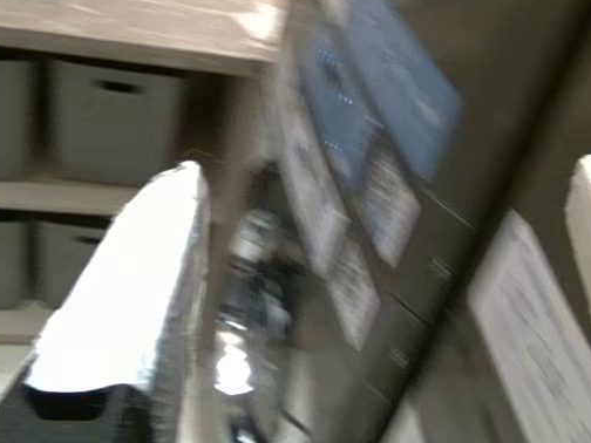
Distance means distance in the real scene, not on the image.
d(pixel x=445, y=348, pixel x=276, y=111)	0.620 metres.
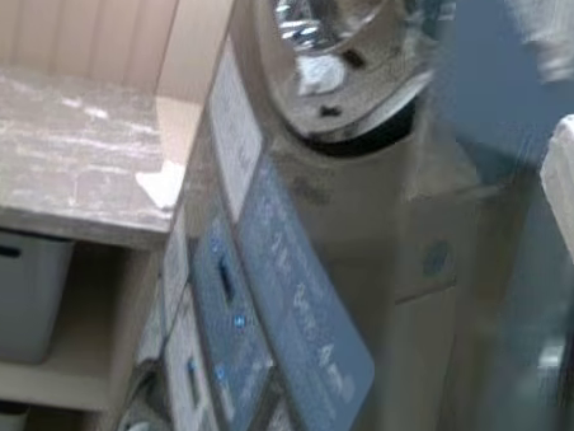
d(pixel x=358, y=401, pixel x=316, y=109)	0.215 metres.
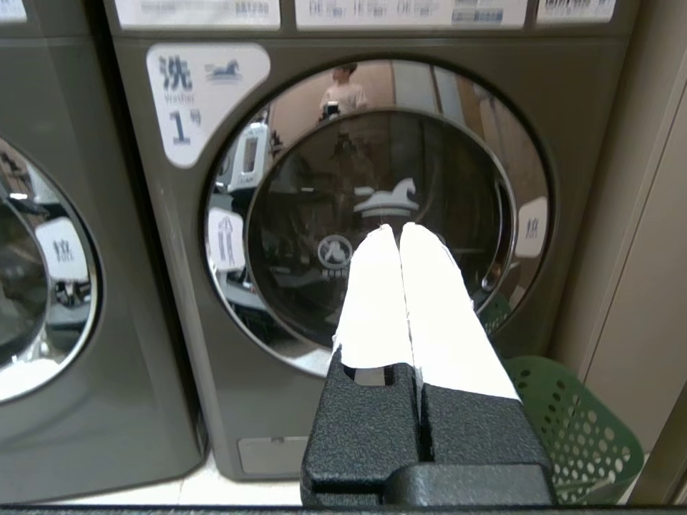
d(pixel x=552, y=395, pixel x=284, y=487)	0.579 metres.
